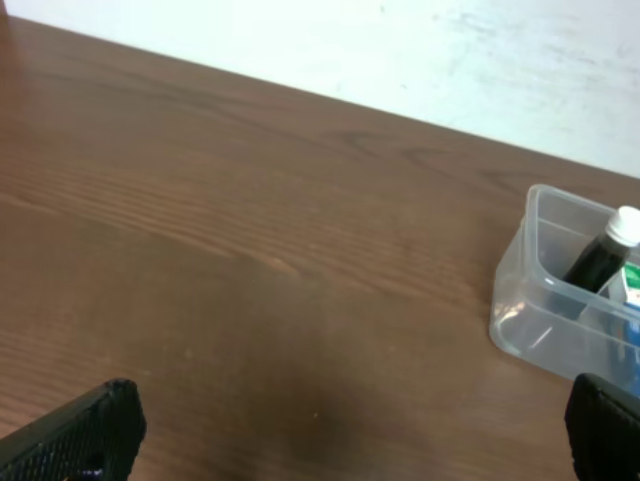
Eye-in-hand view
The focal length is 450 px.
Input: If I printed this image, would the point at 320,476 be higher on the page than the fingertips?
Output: No.
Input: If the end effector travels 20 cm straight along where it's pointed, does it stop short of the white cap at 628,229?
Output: Yes
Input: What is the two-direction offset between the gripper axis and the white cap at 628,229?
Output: It's 23.0 cm right and 7.7 cm down in the gripper's frame.
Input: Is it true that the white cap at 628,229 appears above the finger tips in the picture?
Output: Yes.
